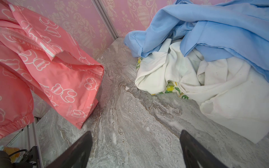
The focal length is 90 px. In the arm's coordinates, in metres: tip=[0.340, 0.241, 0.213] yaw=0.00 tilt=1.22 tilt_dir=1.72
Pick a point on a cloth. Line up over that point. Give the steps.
Cloth: pixel (50, 65)
Where the gripper would land: (162, 156)
Error right in the image ~ -0.245 m
Error up in the image ~ 0.187 m
Image right, in the arm's axes = (cos(yaw), sin(yaw)) = (cos(0.00), sin(0.00)) = (1.000, 0.000)
Image up, in the arm's axes = (-sin(yaw), cos(yaw)) = (0.000, 1.000)
Move = error right * image right + error up * image up = -0.245 * (1.000, 0.000) + 0.187 * (0.000, 1.000) = (-0.245, 0.187) m
Goal = tip + move = (0.340, 0.241) + (-0.245, 0.187) = (0.095, 0.428) m
Distance to move = sqrt((-0.245)**2 + 0.187**2) = 0.308 m
Lined up before moving (within 0.02 m)? 0.308 >= 0.02, so no
